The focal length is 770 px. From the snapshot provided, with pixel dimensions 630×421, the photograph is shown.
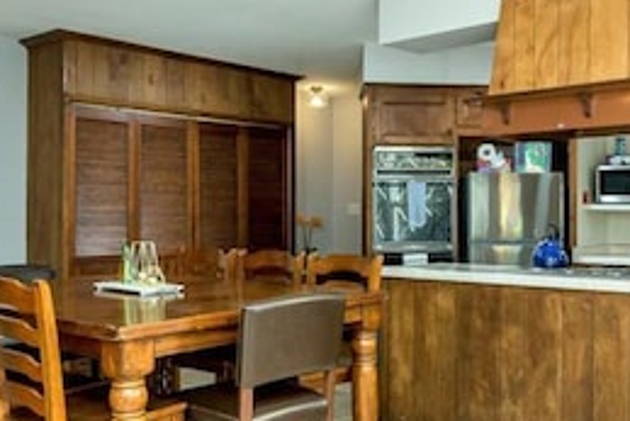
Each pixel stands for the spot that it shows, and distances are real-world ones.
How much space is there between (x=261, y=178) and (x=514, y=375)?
3.58m

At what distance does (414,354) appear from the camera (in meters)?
4.08

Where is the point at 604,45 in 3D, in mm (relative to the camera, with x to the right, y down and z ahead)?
(1361, -772, 3544)

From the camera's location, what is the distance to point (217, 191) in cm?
639

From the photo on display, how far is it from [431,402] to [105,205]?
2.90 meters

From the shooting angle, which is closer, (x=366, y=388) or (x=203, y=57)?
(x=366, y=388)

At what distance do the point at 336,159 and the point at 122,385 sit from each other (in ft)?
20.0

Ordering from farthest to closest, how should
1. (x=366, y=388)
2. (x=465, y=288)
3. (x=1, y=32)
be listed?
(x=1, y=32)
(x=465, y=288)
(x=366, y=388)

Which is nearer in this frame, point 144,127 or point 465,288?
point 465,288

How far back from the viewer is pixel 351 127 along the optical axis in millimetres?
8023

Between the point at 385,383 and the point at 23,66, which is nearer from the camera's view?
the point at 385,383

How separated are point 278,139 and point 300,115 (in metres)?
1.13

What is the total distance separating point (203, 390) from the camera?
261 cm

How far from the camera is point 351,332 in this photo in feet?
9.85

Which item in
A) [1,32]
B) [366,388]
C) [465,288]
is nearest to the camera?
[366,388]

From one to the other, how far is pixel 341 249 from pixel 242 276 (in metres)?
4.19

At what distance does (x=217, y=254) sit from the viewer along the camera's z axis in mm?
4253

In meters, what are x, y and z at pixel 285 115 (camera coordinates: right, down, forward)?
(-0.25, -0.85, 6.95)

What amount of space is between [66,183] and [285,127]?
7.24ft

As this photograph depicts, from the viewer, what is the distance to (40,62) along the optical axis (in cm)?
567

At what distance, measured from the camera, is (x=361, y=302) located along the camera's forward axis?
290 cm

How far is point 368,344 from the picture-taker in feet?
9.70

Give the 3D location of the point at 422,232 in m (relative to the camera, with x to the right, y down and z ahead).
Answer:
(0.82, 0.17, 5.77)
